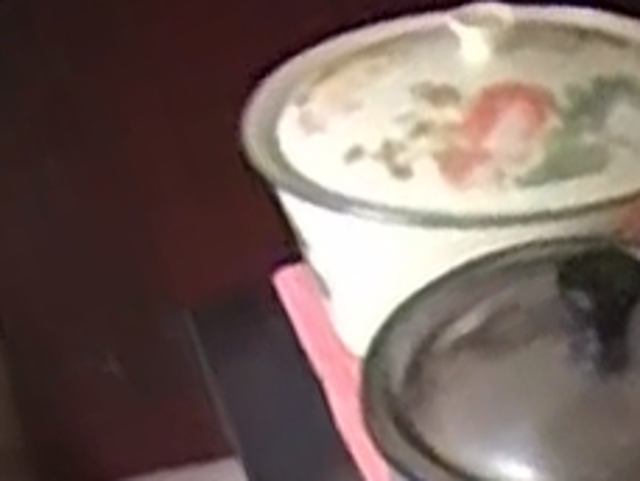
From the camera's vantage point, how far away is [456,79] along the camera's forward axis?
90.9cm

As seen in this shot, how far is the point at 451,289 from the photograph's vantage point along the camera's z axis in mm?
818

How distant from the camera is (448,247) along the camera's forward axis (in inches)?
33.44

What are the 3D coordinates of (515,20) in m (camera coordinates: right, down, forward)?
(0.104, -0.116, 0.910)

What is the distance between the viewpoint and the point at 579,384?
0.73 m

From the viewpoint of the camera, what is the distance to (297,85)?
3.274 feet

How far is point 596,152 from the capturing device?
85.9cm

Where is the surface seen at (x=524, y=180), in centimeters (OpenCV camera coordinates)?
(10.4, -3.1, 87.1)

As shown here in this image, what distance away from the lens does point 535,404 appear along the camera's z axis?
74.3 cm

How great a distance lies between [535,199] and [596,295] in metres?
0.14

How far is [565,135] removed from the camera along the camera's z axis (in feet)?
2.84

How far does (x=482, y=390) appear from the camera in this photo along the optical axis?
765 mm

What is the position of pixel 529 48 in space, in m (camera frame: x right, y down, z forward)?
(0.110, -0.100, 0.902)
